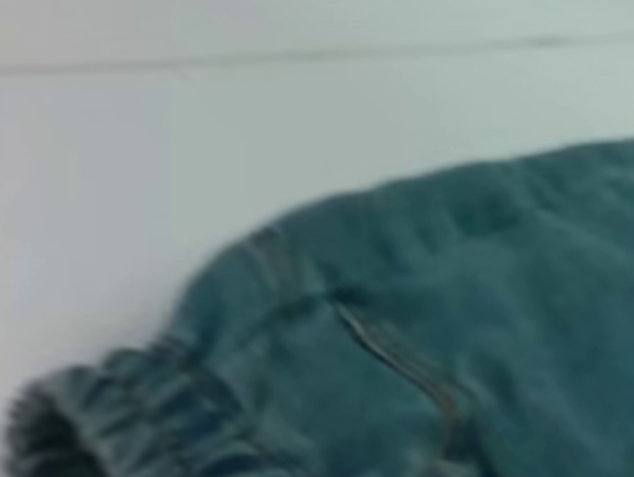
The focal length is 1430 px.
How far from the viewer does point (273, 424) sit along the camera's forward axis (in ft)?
1.23

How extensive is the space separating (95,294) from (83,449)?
74 mm

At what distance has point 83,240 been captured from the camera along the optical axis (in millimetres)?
446

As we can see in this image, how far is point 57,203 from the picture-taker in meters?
0.46

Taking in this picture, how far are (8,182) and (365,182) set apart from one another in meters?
0.12

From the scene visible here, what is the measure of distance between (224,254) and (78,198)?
6.0 centimetres

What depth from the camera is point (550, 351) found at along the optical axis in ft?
1.42

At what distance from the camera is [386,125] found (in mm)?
562

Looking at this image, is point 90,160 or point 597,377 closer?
point 597,377

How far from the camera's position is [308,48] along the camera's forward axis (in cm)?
61.3

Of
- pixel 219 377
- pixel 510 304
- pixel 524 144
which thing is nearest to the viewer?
pixel 219 377

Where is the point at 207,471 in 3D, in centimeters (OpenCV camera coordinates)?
(-2.6, 5.5, 34.7)

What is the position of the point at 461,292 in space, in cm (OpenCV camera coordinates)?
(4.6, 1.7, 45.1)

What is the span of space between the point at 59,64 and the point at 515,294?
0.20m

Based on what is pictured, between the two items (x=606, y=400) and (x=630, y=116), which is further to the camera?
(x=630, y=116)

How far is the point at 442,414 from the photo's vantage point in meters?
0.39

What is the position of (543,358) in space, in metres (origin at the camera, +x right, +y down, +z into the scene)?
(0.068, 0.036, 0.429)

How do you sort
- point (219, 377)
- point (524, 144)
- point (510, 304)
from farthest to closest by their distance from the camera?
1. point (524, 144)
2. point (510, 304)
3. point (219, 377)

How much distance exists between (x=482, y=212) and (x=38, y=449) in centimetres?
19.4

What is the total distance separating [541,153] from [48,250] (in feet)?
0.63

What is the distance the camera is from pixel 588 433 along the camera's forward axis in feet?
1.30

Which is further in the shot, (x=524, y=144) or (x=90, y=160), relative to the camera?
(x=524, y=144)

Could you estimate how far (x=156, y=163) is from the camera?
49.8 centimetres
